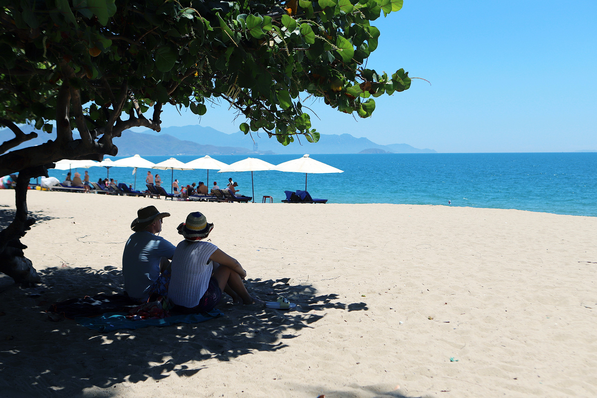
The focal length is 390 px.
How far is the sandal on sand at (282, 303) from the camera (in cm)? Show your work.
Endpoints: (265, 303), (296, 305)
Physical span ≈ 35.2 cm
Apparent span = sqrt((296 - 265)^2 + (305 - 303)^2) = 31 px
Depth = focal length * physical span / apparent span = 390 * 35.2 / 31 = 442.8 cm
